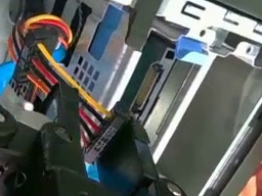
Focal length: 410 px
The range from the camera to point 193,158 is 0.273 meters.
The range from the camera to point 259,51 is 0.226 meters.
The range from the camera to point 2,57 is 0.321 meters.
The range from the camera to point 222,69 is 0.273 meters.
The range from the camera to point 29,106 is 0.263 meters.
The range from the camera to point 85,114 is 0.153 meters.
Along the camera's viewing axis, point 161,182 is 0.126 meters out.
